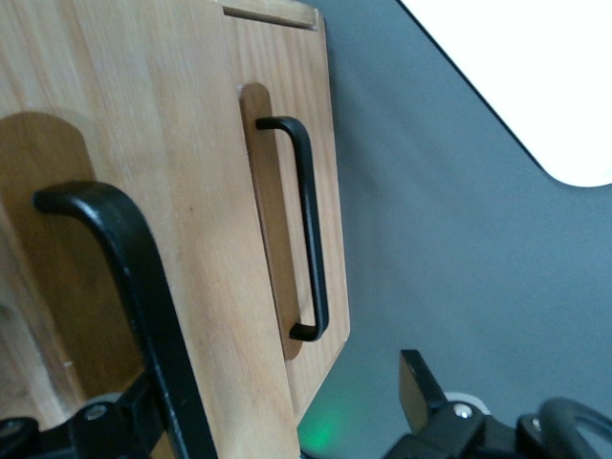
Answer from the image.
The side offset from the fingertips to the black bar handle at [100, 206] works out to 1.9 in left.
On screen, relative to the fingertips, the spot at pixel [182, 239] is higher.
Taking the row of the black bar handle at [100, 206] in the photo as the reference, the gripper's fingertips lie below it.
